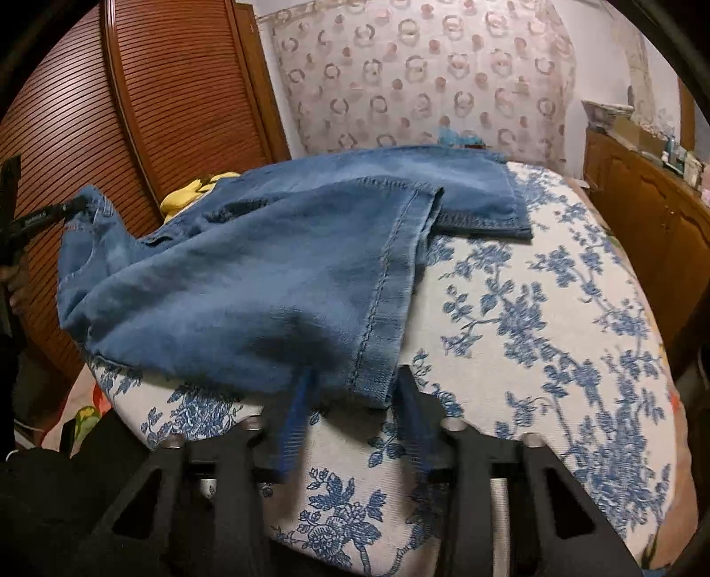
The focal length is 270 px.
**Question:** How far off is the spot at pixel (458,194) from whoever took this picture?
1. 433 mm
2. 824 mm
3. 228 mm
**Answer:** 3

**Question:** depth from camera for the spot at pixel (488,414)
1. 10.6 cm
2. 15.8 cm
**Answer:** 1

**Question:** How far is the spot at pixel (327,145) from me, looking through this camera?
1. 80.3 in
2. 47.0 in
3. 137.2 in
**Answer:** 1

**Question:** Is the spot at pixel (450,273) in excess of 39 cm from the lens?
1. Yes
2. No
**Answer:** 2

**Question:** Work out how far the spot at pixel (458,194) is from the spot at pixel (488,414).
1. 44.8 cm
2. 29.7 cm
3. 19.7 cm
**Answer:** 3

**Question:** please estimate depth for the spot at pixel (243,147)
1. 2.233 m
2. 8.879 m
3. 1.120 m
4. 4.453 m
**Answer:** 3

